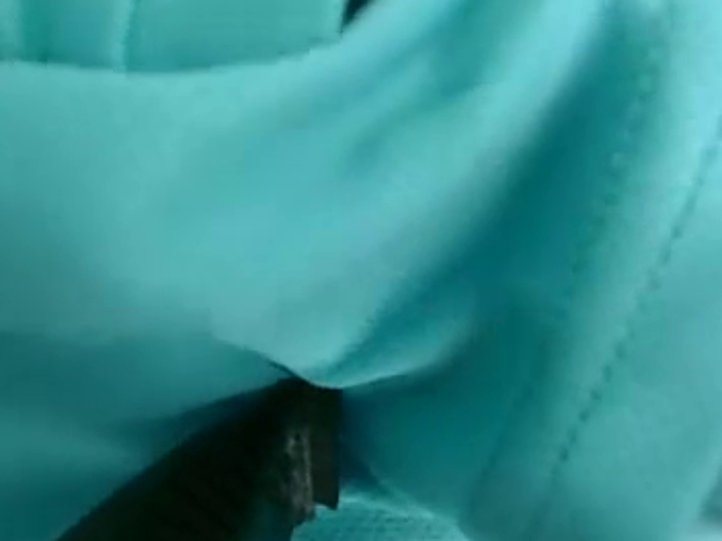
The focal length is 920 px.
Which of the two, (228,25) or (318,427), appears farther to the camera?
(318,427)

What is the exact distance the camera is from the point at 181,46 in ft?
0.325

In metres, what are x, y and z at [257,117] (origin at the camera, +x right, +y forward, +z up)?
(-0.011, 0.096, 0.016)

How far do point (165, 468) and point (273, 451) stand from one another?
13 mm

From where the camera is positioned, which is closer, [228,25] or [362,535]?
[228,25]

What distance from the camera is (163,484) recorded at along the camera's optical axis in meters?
0.106

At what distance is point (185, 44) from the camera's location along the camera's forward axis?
0.099m

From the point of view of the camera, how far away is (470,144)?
0.099 meters

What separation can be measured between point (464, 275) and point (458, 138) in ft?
0.058

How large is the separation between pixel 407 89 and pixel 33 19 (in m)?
0.039

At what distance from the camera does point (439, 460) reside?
4.48 inches

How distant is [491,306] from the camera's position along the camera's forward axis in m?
0.108

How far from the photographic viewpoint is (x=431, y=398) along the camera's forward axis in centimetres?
11.4

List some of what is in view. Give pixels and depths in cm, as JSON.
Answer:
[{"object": "teal shirt", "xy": [335, 195], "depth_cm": 10.1}]

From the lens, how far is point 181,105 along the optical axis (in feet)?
0.310

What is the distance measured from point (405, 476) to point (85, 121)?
5.8 centimetres

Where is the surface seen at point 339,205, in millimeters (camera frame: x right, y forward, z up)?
(-2, 101, 7)
